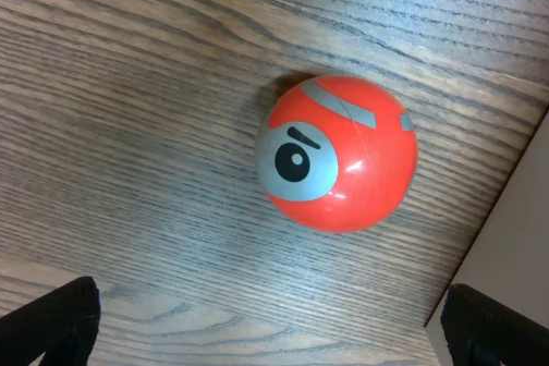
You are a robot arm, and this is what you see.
To grasp the orange toy, the gripper must open about 53 millimetres.
The orange toy sits 107 millimetres from the camera.
